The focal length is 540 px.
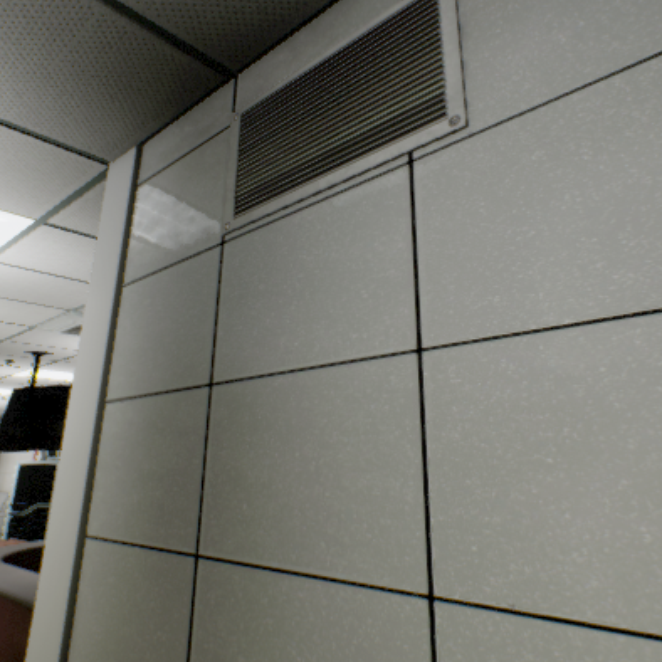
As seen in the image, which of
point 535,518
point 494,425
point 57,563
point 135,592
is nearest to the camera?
point 535,518

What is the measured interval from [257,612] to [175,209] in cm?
147

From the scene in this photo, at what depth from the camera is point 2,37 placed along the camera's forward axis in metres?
1.87

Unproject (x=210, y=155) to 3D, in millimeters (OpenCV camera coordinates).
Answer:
(-463, -692, 2064)

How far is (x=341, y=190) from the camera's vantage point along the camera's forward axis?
58.8 inches

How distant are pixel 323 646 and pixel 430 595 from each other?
0.33 meters

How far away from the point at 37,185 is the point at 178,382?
5.77 ft

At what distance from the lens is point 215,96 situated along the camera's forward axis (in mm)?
2128

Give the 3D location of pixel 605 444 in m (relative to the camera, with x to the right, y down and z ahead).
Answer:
(0.47, 0.19, 0.91)

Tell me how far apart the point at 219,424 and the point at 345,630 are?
0.70m

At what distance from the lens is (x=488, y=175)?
116 cm

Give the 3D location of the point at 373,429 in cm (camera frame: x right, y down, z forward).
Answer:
(10, 22, 128)

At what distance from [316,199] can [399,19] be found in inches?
21.9

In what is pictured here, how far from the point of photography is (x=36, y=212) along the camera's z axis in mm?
3275

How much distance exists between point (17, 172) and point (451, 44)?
8.05 feet

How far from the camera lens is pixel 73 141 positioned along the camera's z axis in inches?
98.8

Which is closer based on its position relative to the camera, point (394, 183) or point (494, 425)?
point (494, 425)

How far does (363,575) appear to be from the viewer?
48.7 inches

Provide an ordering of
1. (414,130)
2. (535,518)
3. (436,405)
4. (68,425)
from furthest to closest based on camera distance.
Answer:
1. (68,425)
2. (414,130)
3. (436,405)
4. (535,518)

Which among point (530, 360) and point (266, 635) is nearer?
point (530, 360)

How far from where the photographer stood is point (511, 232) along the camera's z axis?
1.09 m

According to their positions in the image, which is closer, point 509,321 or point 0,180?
point 509,321

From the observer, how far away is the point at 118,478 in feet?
6.85
